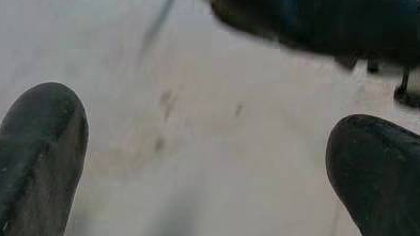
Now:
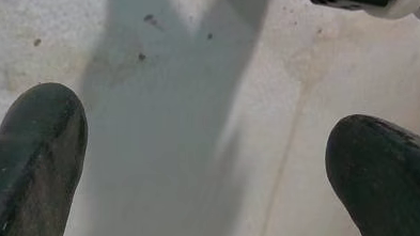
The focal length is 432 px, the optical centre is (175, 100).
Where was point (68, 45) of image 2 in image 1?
hidden
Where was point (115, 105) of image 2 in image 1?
[132, 201]
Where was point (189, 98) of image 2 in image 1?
[218, 184]
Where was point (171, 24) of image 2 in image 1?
[192, 102]
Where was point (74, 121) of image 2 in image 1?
on the gripper
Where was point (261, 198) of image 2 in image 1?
out of view
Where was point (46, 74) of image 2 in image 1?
hidden
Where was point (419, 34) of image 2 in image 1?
out of view
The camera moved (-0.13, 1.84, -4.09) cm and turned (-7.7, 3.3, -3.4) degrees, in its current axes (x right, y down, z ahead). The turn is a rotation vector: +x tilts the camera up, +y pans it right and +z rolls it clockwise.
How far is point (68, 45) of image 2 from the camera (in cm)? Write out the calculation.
In image 1: hidden, so can't triangulate
Depth by eye: about 24.3 cm
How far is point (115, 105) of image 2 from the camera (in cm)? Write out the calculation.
In image 1: (132, 201)
Lens distortion: small
With the camera's turn undone = (132, 201) rotated by (7.7, -3.3, 3.4) degrees = (104, 138)
Disparity in y = 138 - 105 = 33 px
Pixels from centre = 138 - 100 = 38 px
Depth = (focal length * move down - pixels from centre * move ahead) / disparity = (432 * 1.84 - 38 * (-4.09)) / 33 = (794.88 - (-155.42)) / 33 = 950.3 / 33 = 28.8 cm
